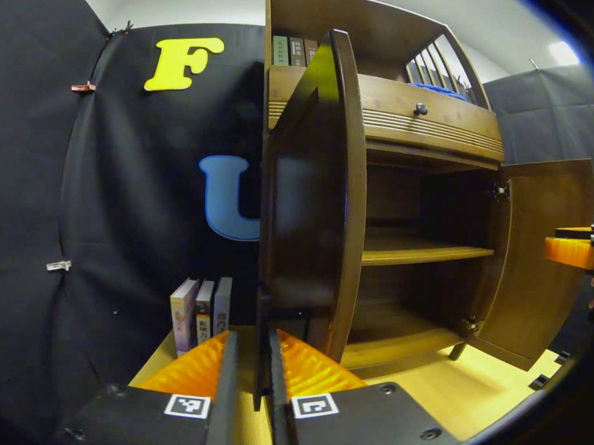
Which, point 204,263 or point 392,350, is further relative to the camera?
point 204,263

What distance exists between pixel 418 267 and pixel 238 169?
0.746 meters

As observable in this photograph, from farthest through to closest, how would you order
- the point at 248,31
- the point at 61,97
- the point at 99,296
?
the point at 248,31
the point at 99,296
the point at 61,97

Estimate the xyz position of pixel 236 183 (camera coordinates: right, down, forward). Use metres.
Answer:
(-0.193, -0.143, 0.775)

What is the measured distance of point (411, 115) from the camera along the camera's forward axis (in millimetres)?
411

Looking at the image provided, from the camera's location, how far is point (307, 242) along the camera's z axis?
0.598 ft

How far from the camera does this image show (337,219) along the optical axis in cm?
12.9

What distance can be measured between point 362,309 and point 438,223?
1.362 feet

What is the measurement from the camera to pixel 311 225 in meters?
0.173

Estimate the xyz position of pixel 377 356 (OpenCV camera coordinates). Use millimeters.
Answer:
(217, 376, 525)

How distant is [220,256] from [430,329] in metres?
0.729

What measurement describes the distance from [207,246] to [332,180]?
2.383ft

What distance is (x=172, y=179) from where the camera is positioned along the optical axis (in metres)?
0.732

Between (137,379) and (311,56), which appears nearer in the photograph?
(137,379)

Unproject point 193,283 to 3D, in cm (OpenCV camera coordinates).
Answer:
(-26.2, 18.5, 59.5)

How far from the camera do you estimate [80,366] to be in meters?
0.534

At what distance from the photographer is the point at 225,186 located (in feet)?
2.527

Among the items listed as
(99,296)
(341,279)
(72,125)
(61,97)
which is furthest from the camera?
(99,296)

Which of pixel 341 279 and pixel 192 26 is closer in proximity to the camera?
pixel 341 279

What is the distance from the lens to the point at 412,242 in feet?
2.152

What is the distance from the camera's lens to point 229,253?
79.4 centimetres

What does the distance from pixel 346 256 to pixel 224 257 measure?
2.394ft

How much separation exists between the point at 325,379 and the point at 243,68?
1004 mm
